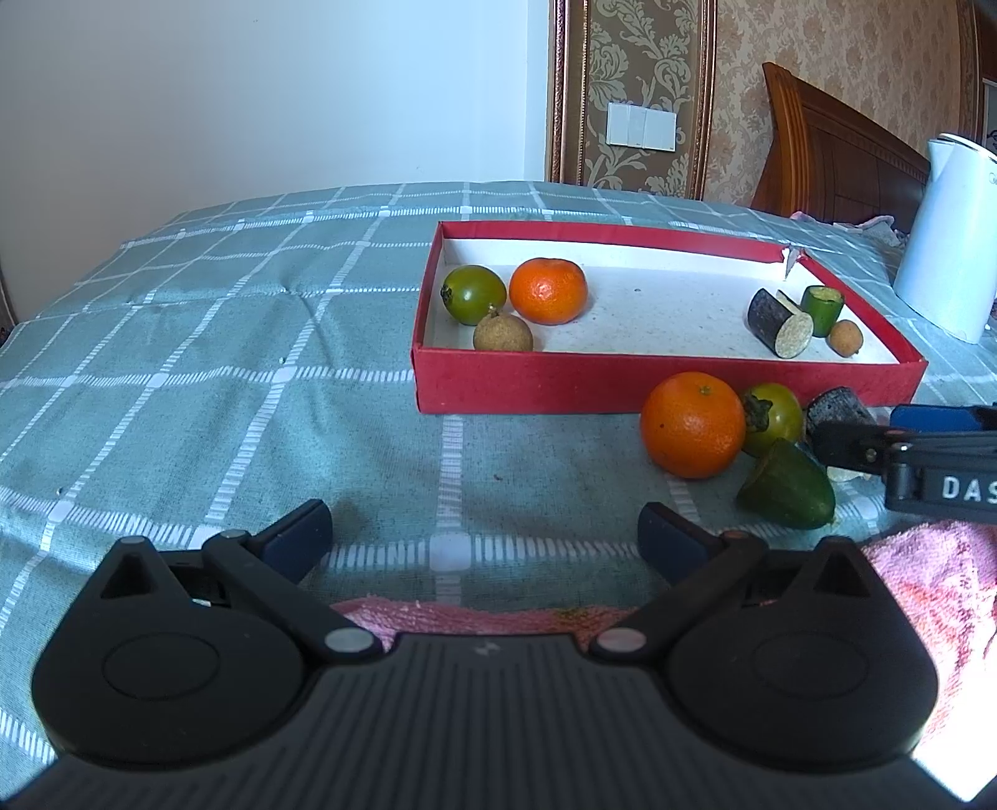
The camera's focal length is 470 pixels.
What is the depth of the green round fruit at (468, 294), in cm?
26.2
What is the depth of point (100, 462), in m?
0.167
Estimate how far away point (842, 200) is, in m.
0.975
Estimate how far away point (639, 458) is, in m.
0.183
